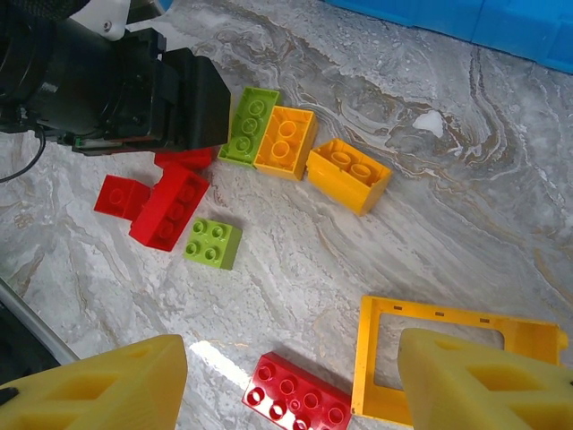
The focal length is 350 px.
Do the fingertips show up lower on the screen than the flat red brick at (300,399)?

No

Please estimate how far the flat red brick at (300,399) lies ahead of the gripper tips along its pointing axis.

Roughly 7cm

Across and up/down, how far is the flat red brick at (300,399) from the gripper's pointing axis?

1cm right; 12cm down

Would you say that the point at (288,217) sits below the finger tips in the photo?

No

